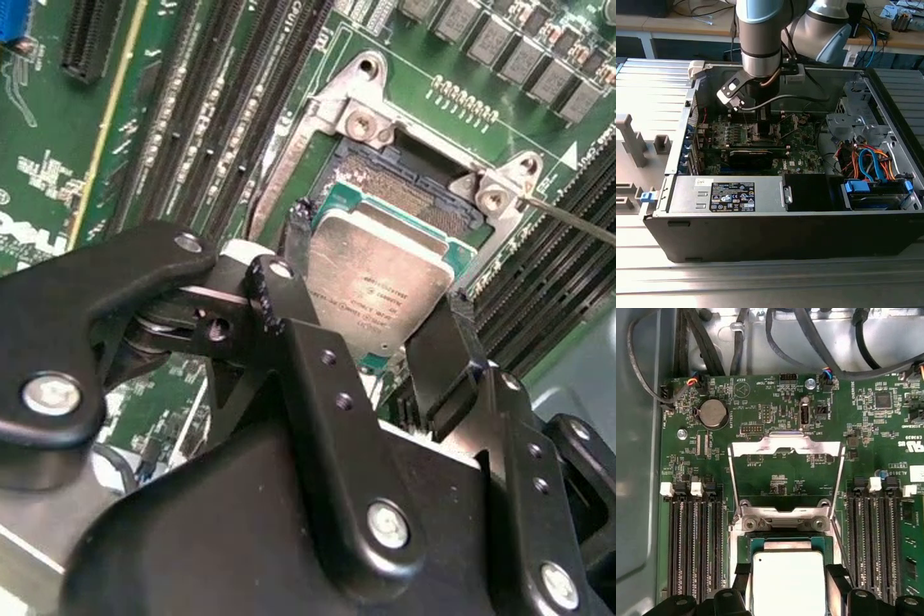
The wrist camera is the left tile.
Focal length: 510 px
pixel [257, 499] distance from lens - 65 millimeters
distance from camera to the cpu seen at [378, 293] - 143 millimeters
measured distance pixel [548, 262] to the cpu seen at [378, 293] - 66 millimeters
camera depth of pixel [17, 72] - 141 millimeters
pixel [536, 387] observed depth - 197 millimeters
